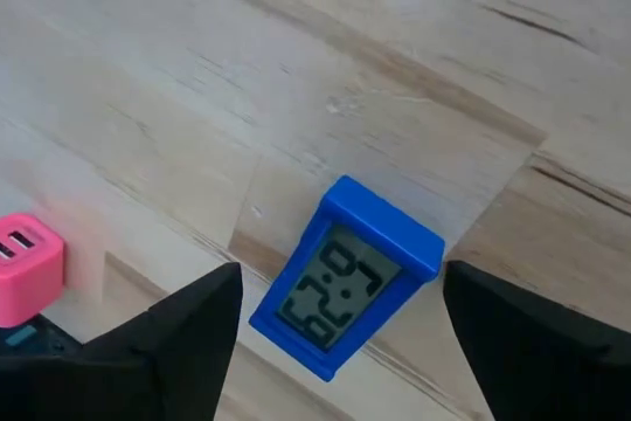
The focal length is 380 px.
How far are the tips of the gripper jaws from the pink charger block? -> ~15.6 centimetres
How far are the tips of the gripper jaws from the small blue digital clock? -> ~0.4 centimetres
